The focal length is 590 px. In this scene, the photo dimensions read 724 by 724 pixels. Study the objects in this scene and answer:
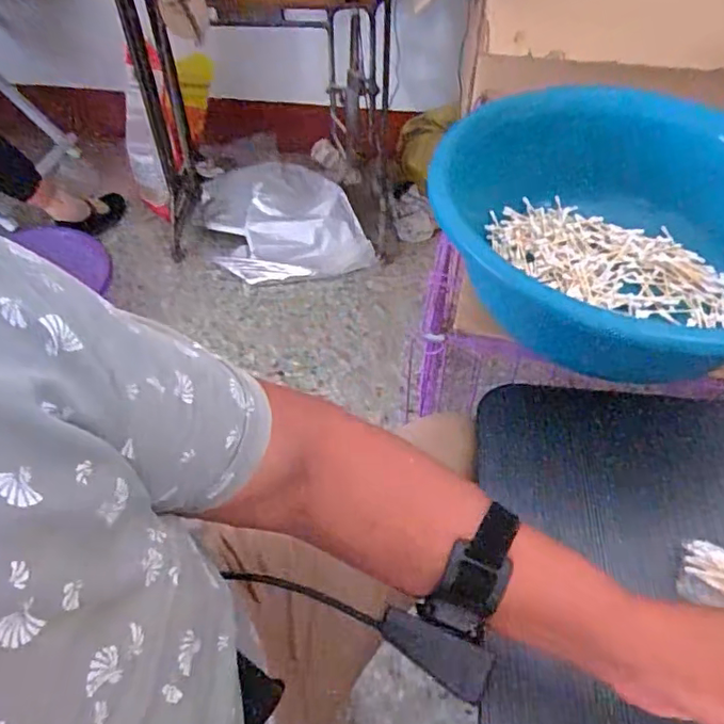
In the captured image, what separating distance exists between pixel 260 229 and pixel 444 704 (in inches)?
40.99

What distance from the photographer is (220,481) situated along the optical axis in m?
0.307

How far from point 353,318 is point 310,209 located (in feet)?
1.025

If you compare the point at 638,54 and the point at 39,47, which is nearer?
the point at 638,54

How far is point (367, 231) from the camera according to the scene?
5.105 feet

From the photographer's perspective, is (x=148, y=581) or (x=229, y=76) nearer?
(x=148, y=581)

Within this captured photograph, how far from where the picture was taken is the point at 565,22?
0.939 meters

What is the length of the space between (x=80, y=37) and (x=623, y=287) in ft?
4.589

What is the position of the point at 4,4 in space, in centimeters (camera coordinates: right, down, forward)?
(-84.8, -84.9, 140.8)

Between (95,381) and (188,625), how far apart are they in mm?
119

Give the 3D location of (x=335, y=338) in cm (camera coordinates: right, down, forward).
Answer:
(-6.0, -5.4, 135.0)

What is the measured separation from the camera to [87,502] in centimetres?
23.1

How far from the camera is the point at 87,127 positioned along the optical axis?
162.4cm

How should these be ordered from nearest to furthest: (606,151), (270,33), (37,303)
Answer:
(37,303) → (606,151) → (270,33)

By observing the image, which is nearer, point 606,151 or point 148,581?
point 148,581

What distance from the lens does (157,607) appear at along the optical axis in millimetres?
258

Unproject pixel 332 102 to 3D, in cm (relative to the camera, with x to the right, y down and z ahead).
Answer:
(-7.5, -65.4, 148.6)

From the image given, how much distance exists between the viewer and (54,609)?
0.216m

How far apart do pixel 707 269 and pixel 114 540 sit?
0.683m

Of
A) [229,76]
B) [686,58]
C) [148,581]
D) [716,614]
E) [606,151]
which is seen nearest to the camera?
[148,581]

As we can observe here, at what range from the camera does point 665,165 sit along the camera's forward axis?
67.4cm

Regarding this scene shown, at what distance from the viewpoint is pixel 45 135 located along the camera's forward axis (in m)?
1.678

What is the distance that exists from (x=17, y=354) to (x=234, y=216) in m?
1.292
